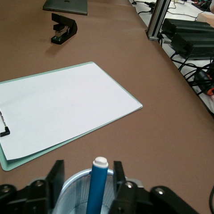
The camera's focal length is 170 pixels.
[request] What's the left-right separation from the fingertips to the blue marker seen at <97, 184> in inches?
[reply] 0.3 inches right
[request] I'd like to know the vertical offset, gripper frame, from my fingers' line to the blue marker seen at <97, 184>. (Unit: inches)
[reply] 0.4 inches down
